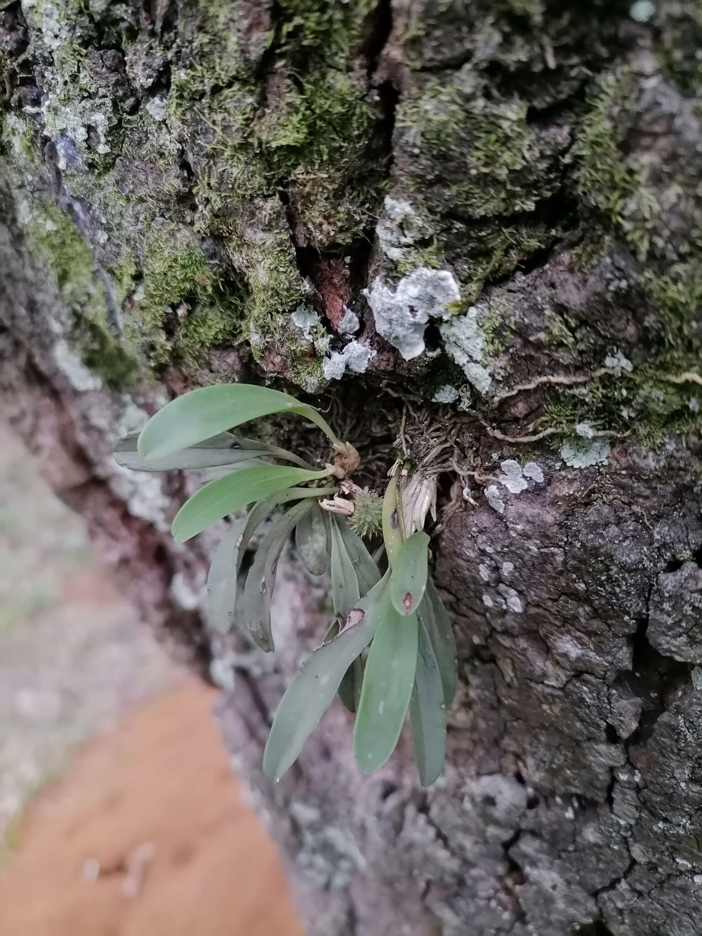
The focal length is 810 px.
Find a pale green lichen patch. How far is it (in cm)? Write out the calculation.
Position in the image: (467, 347)
Edge pixels: (457, 316), (483, 392)
Size in pixels = √((483 - 457)² + (392 - 316)²) = 80 px
Physical size ≈ 2.0 cm
Distance = focal length · physical size / size in pixels = 810 · 2.0 / 80 = 20.2 cm
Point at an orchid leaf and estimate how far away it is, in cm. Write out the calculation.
Position in the image: (321, 681)
Edge pixels: (265, 773), (386, 578)
Size in pixels = √((386 - 265)² + (773 - 578)²) = 229 px
Physical size ≈ 6.3 cm
Distance = focal length · physical size / size in pixels = 810 · 6.3 / 229 = 22.3 cm
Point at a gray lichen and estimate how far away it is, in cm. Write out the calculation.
Position in the image: (411, 307)
Edge pixels: (381, 335), (450, 272)
Size in pixels = √((450 - 381)² + (335 - 272)²) = 93 px
Physical size ≈ 2.3 cm
Distance = focal length · physical size / size in pixels = 810 · 2.3 / 93 = 20.0 cm
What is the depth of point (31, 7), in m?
0.220
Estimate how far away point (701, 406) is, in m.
0.180
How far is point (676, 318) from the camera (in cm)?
17.3
